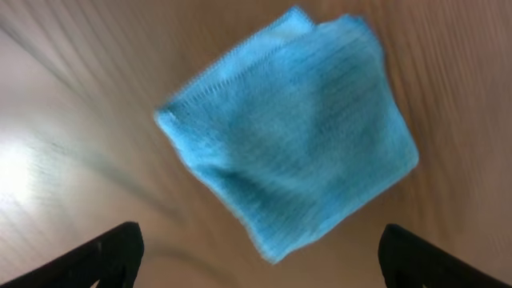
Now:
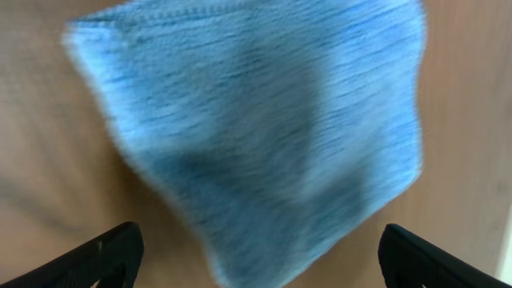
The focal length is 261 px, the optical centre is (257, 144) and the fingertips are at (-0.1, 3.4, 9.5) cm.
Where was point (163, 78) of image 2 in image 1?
[200, 128]
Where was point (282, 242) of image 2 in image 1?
[293, 217]
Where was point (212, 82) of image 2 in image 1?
[226, 123]
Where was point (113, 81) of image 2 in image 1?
[178, 135]
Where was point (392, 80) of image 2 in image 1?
[358, 95]
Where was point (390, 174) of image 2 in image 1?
[388, 162]
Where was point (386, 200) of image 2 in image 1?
[389, 184]
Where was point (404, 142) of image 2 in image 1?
[393, 135]
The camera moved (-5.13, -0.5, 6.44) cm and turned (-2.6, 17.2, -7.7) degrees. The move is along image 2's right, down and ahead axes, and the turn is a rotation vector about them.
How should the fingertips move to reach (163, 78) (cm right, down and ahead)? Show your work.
In image 1: (200, 128)
Lens distortion: small
Corrected for the turn = (200, 128) rotated by (2.6, -17.2, 7.7) degrees = (113, 99)
Disparity in x = 113 - 163 = -50 px
Pixels from centre = 113 - 257 = -144 px
Depth = (focal length × move right - pixels from centre × move ahead) / disparity = (261 × (-5.13) - (-144) × 6.44) / (-50) = (-1338.93 - (-927.36)) / (-50) = -411.57 / (-50) = 8.2 cm
Right of the camera = (x - centre x) × depth / focal length = (163 - 257) × 8.2 / 261 = -3.0 cm
Down from the camera = (y - centre y) × depth / focal length = (78 - 144) × 8.2 / 261 = -2.1 cm
Offset = (right, down, depth) - fingertips = (-3.0, -2.1, 8.2) - (-0.1, 3.4, 9.5) = (-2.9, -5.5, -1.3) cm
Would the fingertips close on that exact spot? no
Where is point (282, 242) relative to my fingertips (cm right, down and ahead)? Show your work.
In image 1: (293, 217)
Lens distortion: small
Corrected for the turn = (293, 217) rotated by (2.6, -17.2, 7.7) degrees = (205, 204)
Disparity in x = 205 - 282 = -77 px
Pixels from centre = 205 - 257 = -52 px
Depth = (focal length × move right - pixels from centre × move ahead) / disparity = (261 × (-5.13) - (-52) × 6.44) / (-77) = (-1338.93 - (-334.88)) / (-77) = -1004.05 / (-77) = 13.0 cm
Right of the camera = (x - centre x) × depth / focal length = (282 - 257) × 13.0 / 261 = 1.2 cm
Down from the camera = (y - centre y) × depth / focal length = (242 - 144) × 13.0 / 261 = 4.9 cm
Offset = (right, down, depth) - fingertips = (1.2, 4.9, 13.0) - (-0.1, 3.4, 9.5) = (1.3, 1.5, 3.5) cm
Would the fingertips close on that exact spot? no
